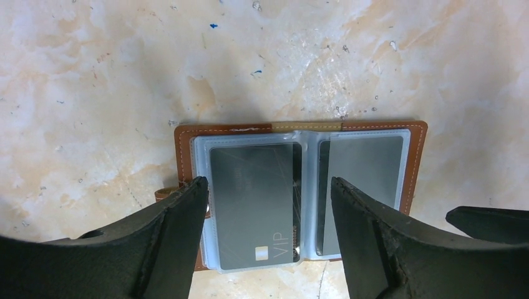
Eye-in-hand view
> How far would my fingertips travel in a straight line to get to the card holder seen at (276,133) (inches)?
My estimate: 1.2 inches.
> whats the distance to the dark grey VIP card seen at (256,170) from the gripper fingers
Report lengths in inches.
0.6 inches away.
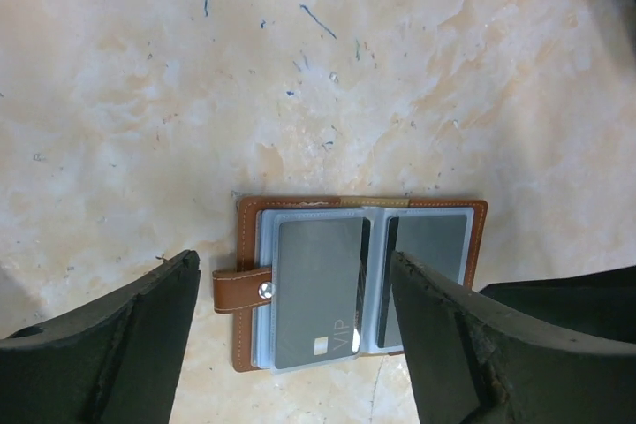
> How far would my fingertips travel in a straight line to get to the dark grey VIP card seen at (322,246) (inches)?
My estimate: 2.4 inches.
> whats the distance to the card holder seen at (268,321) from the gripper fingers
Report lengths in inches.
3.0 inches away.
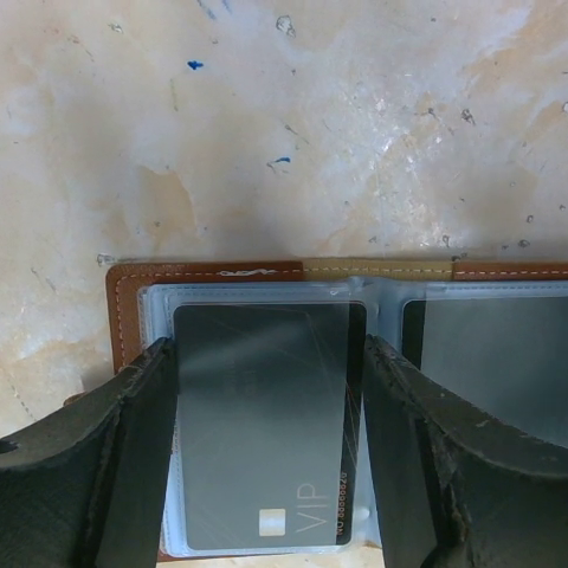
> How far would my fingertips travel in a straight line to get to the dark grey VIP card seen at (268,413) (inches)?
My estimate: 0.7 inches.
